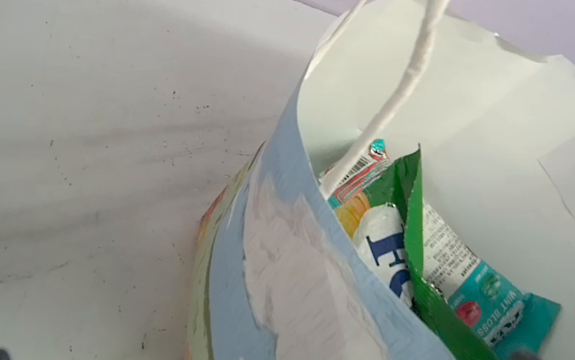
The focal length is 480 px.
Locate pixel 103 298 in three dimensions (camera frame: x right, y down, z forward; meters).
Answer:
(-0.135, 0.079, 0.361)

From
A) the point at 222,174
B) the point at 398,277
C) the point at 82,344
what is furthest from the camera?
the point at 222,174

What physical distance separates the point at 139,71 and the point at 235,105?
0.105 m

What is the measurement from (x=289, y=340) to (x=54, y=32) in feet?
1.358

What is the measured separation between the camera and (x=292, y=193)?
149mm

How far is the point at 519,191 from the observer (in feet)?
1.024

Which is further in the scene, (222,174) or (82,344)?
(222,174)

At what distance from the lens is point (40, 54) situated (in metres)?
0.434

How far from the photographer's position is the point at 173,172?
1.433ft

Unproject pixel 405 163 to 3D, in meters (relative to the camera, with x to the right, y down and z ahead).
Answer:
(0.058, -0.009, 0.245)

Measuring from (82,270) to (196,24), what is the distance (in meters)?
0.299

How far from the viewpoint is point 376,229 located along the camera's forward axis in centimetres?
23.5

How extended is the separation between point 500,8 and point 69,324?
690 millimetres

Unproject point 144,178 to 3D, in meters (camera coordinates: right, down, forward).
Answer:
(-0.126, -0.003, 0.420)

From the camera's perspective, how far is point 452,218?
0.346 metres

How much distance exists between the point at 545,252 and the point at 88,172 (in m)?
0.336

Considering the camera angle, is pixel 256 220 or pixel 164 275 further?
pixel 164 275

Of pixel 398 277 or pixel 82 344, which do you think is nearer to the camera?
pixel 398 277

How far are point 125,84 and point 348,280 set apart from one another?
1.270ft

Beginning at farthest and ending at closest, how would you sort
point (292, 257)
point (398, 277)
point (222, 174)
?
1. point (222, 174)
2. point (398, 277)
3. point (292, 257)

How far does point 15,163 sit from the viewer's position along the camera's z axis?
1.240 feet

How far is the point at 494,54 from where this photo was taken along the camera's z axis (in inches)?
10.35

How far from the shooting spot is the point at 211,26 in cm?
55.4
